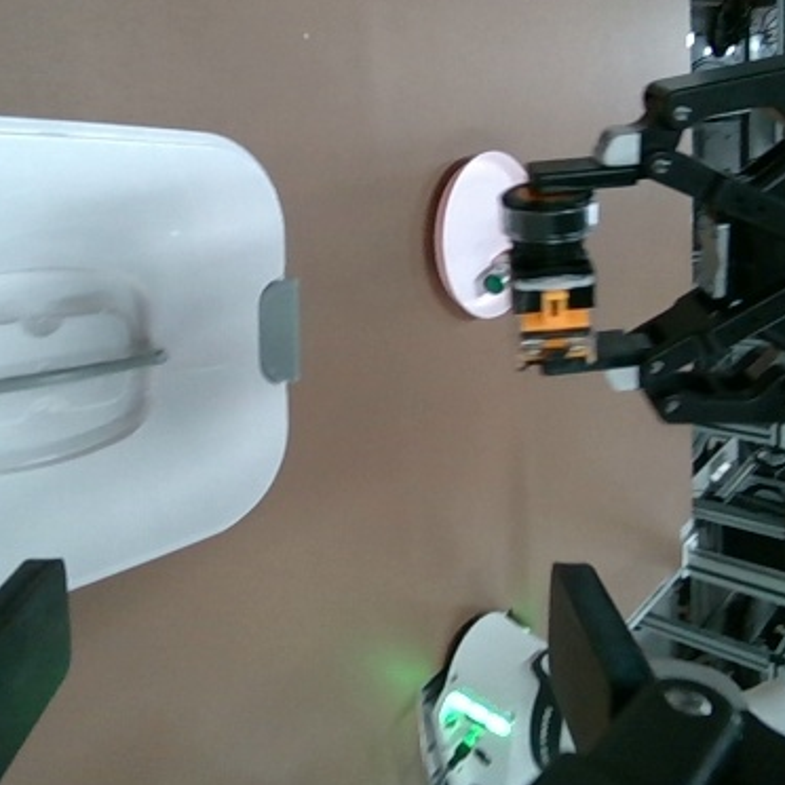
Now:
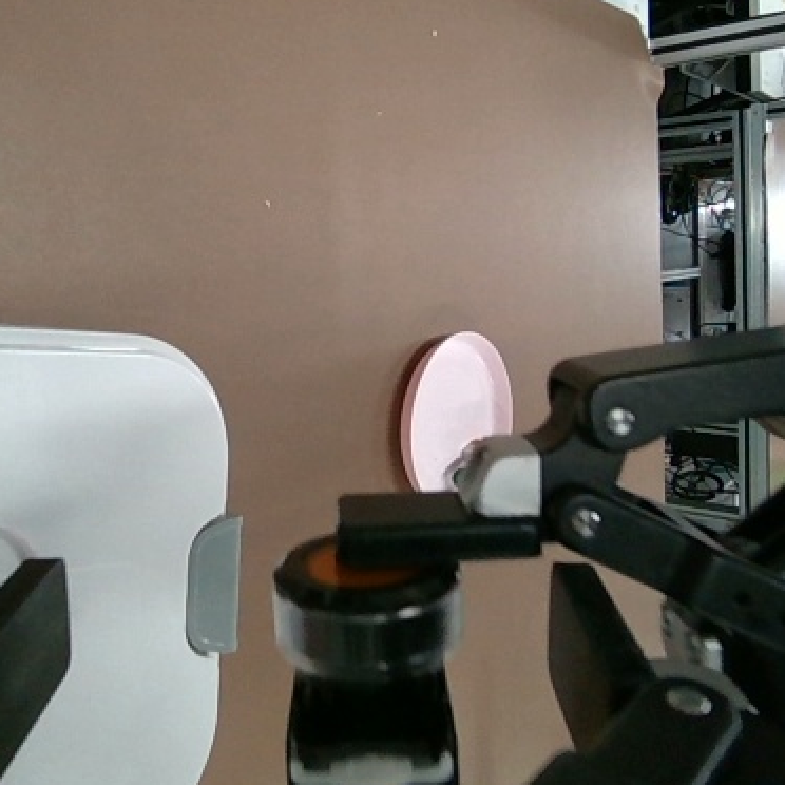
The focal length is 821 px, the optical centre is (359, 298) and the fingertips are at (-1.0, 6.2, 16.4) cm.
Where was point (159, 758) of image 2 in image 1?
[245, 454]
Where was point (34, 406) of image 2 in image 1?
[128, 183]
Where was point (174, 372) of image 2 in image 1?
[237, 162]
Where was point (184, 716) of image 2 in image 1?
[261, 426]
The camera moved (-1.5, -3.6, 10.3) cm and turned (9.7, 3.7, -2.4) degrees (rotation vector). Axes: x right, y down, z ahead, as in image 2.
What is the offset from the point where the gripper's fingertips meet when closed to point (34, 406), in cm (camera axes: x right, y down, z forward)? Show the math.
Same point in image 1: (128, 183)
Lens distortion: small
Without the rotation = (128, 183) rotated by (-9.7, -3.7, 2.4) degrees = (74, 311)
Disparity in y = 311 − 406 = -95 px
Pixels from centre = 311 − 298 = 13 px
Depth = (focal length × move down − pixels from centre × move ahead) ÷ disparity = (821 × (-3.6) − 13 × 10.3) ÷ (-95) = (-2955.6 − 133.9) ÷ (-95) = -3089.5 ÷ (-95) = 32.5 cm
Right of the camera = (x − centre x) × depth ÷ focal length = (34 − 359) × 32.5 ÷ 821 = -12.9 cm
Down from the camera = (y − centre y) × depth ÷ focal length = (406 − 298) × 32.5 ÷ 821 = 4.3 cm
Offset = (right, down, depth) − fingertips = (-12.9, 4.3, 32.5) − (-1.0, 6.2, 16.4) = (-11.9, -1.9, 16.1) cm
Between the fingers? no
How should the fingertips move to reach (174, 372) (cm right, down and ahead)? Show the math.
Same point in image 1: (237, 162)
Lens distortion: small
Without the rotation = (237, 162) rotated by (-9.7, -3.7, 2.4) degrees = (187, 295)
Disparity in y = 295 − 372 = -77 px
Pixels from centre = 295 − 298 = -3 px
Depth = (focal length × move down − pixels from centre × move ahead) ÷ disparity = (821 × (-3.6) − (-3) × 10.3) ÷ (-77) = (-2955.6 − (-30.9)) ÷ (-77) = -2924.7 ÷ (-77) = 38.0 cm
Right of the camera = (x − centre x) × depth ÷ focal length = (174 − 359) × 38.0 ÷ 821 = -8.6 cm
Down from the camera = (y − centre y) × depth ÷ focal length = (372 − 298) × 38.0 ÷ 821 = 3.4 cm
Offset = (right, down, depth) − fingertips = (-8.6, 3.4, 38.0) − (-1.0, 6.2, 16.4) = (-7.6, -2.8, 21.6) cm
Between the fingers? no
